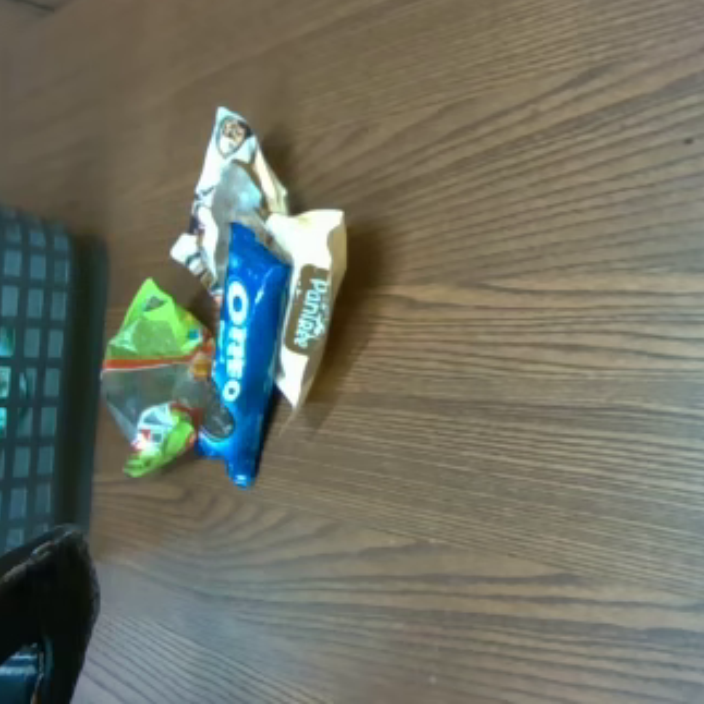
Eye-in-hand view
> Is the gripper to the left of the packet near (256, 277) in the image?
No
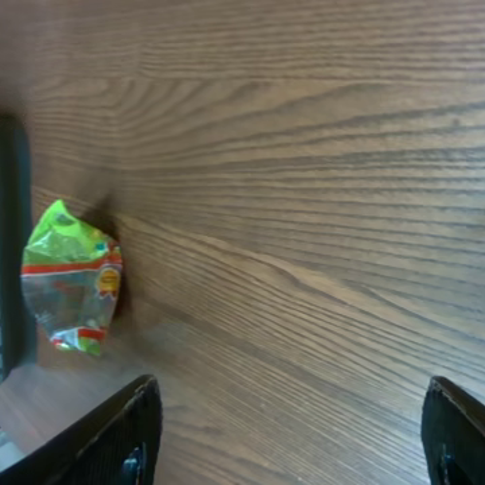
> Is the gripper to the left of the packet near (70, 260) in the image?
No
